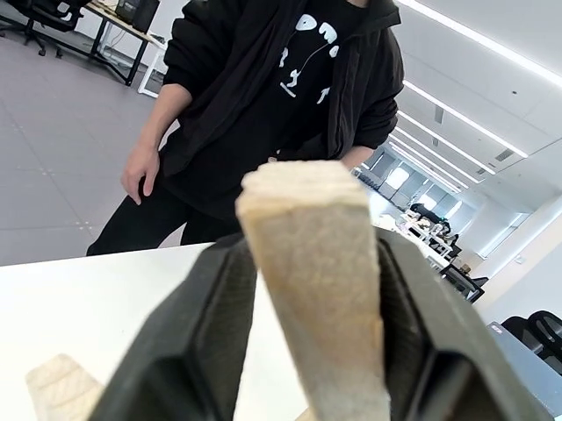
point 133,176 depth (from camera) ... 646 mm.
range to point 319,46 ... 618 mm.
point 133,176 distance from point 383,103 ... 686 mm.
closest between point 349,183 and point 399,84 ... Point 349,183.
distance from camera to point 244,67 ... 601 mm.
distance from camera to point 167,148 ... 701 mm.
